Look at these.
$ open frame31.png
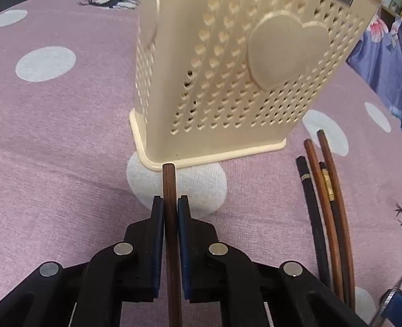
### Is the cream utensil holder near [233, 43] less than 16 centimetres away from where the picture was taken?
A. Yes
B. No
A. Yes

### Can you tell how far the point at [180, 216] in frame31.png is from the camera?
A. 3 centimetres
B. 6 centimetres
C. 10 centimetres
C. 10 centimetres

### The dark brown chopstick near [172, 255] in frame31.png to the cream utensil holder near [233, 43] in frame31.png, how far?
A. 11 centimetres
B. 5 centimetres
A. 11 centimetres

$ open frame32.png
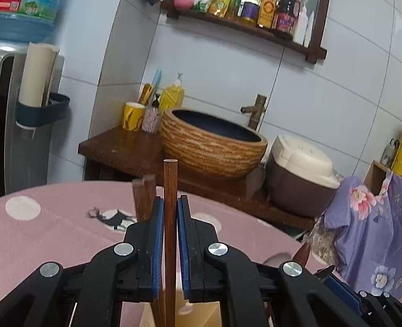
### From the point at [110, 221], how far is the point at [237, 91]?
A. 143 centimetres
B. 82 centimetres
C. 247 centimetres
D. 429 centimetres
B. 82 centimetres

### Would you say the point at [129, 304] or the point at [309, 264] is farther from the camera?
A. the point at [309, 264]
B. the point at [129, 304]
A. the point at [309, 264]

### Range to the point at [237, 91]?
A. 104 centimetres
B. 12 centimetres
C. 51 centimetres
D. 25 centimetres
A. 104 centimetres

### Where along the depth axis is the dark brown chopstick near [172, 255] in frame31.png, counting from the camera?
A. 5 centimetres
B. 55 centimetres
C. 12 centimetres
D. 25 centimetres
C. 12 centimetres

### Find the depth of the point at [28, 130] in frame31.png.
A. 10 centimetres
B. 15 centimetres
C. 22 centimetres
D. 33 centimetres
B. 15 centimetres

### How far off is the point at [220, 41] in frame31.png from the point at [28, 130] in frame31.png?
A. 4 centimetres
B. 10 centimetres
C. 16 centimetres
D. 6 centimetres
C. 16 centimetres

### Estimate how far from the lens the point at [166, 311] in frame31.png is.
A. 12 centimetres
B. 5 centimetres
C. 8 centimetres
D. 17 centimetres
A. 12 centimetres

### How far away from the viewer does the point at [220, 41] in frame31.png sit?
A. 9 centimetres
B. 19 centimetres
A. 9 centimetres

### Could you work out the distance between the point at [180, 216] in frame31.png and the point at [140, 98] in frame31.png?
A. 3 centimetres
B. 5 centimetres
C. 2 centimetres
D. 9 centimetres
D. 9 centimetres

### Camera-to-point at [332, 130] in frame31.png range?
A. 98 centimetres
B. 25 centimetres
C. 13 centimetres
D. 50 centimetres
B. 25 centimetres

